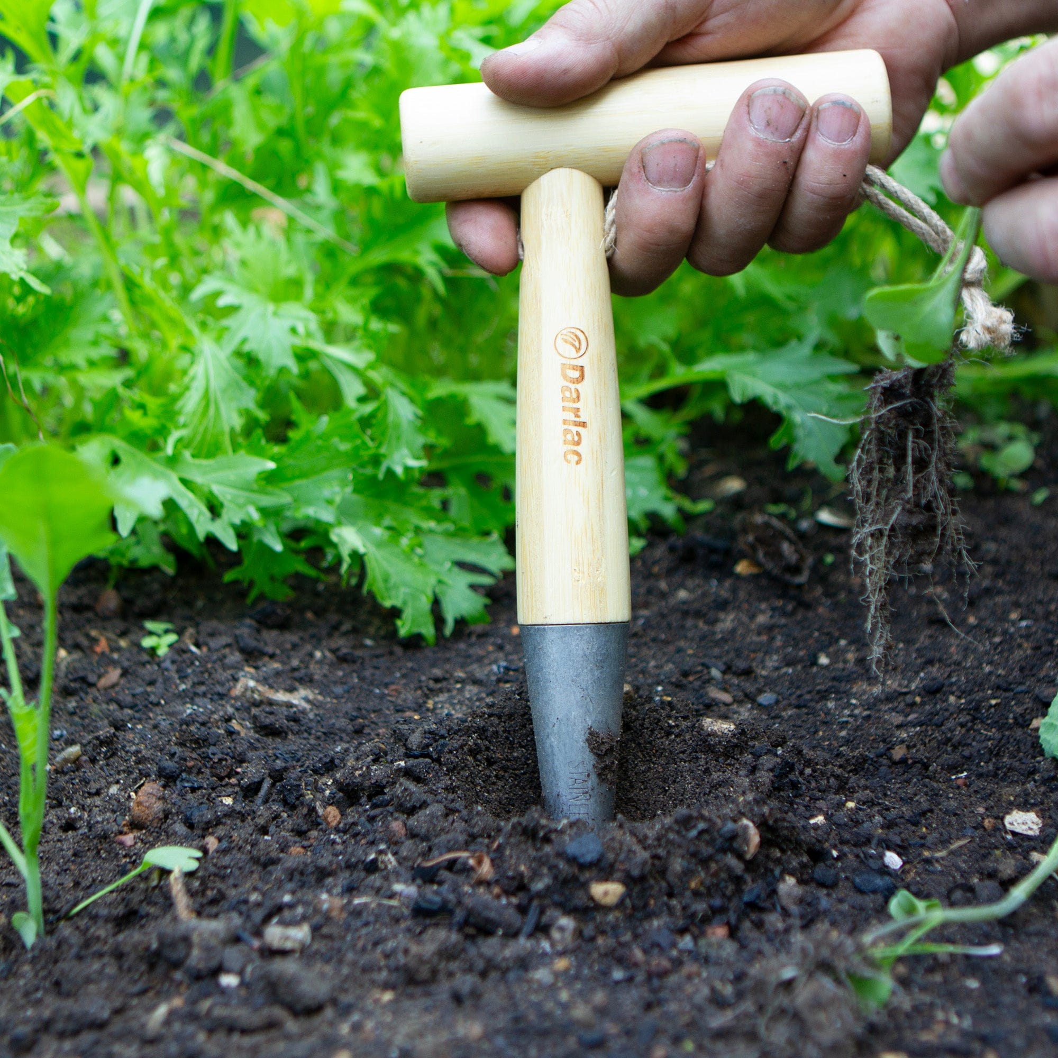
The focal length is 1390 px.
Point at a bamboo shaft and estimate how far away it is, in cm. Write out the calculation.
Position in the image: (569, 413)
Endpoints: (559, 169), (575, 623)
Size in pixels = √((575 − 559)² + (623 − 169)²) = 454 px
Physical size ≈ 11.8 cm
Depth = focal length × physical size ÷ size in pixels = 1390 × 11.8 ÷ 454 = 36.1 cm
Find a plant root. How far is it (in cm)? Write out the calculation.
Position in the image: (905, 490)
Endpoints: (876, 672), (918, 367)
Size in pixels = √((918 − 876)² + (672 − 367)²) = 308 px
Physical size ≈ 8.4 cm
Depth = focal length × physical size ÷ size in pixels = 1390 × 8.4 ÷ 308 = 37.9 cm
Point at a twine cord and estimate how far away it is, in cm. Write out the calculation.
Position in the image: (927, 231)
Endpoints: (612, 193), (1012, 314)
Size in pixels = √((1012 − 612)² + (314 − 193)²) = 418 px
Physical size ≈ 11.1 cm
Depth = focal length × physical size ÷ size in pixels = 1390 × 11.1 ÷ 418 = 36.9 cm
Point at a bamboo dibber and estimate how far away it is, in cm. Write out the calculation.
Position in the image: (585, 357)
Endpoints: (548, 807), (611, 82)
Size in pixels = √((611 − 548)² + (807 − 82)²) = 728 px
Physical size ≈ 19.1 cm
Depth = focal length × physical size ÷ size in pixels = 1390 × 19.1 ÷ 728 = 36.5 cm
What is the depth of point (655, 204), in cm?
37.5
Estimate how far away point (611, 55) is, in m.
0.373
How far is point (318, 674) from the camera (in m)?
0.448
